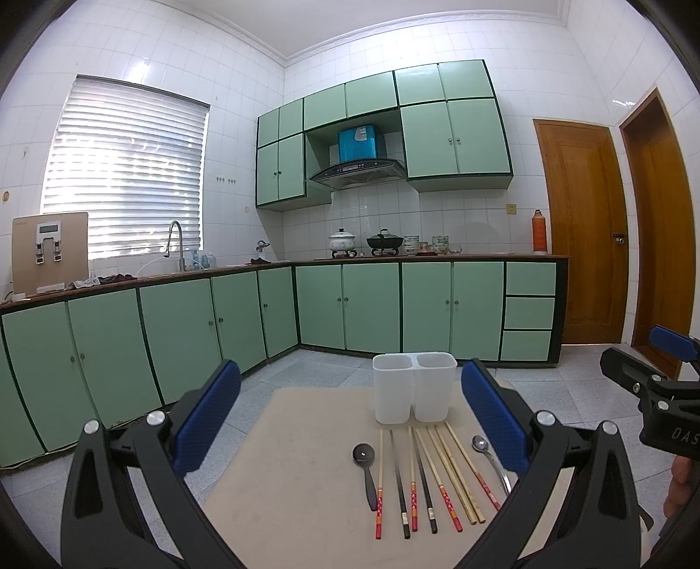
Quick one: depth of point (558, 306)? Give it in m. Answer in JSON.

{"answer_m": 1.388}

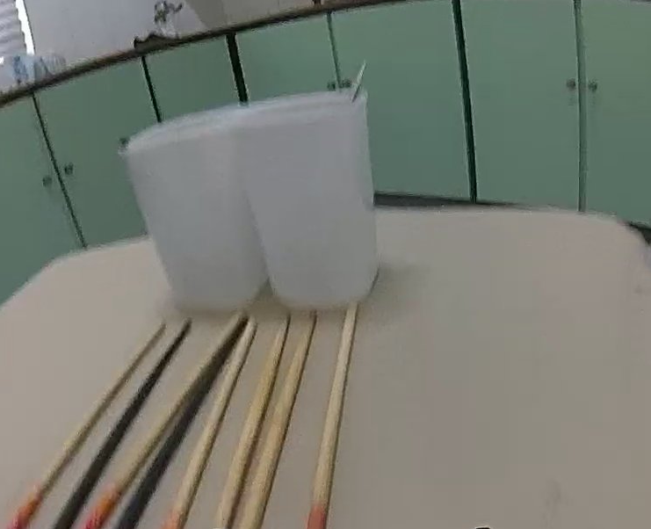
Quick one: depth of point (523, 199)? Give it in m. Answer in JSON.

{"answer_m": 1.652}

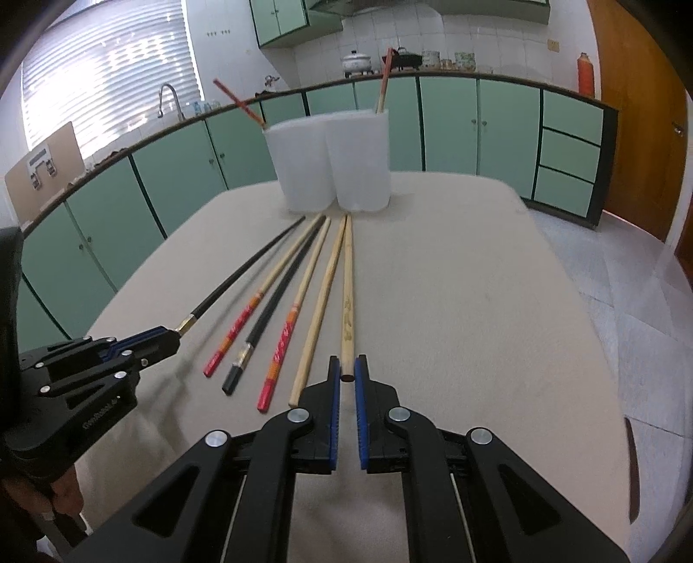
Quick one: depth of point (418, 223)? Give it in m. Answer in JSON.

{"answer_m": 0.280}

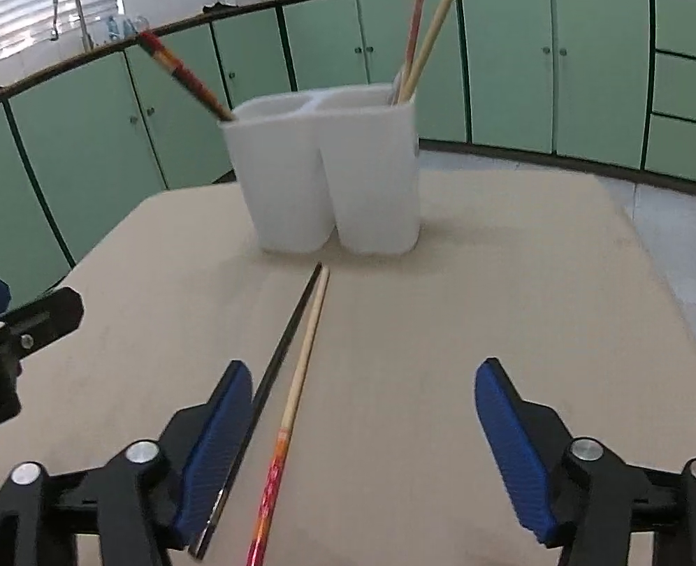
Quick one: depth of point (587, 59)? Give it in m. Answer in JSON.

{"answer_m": 1.180}

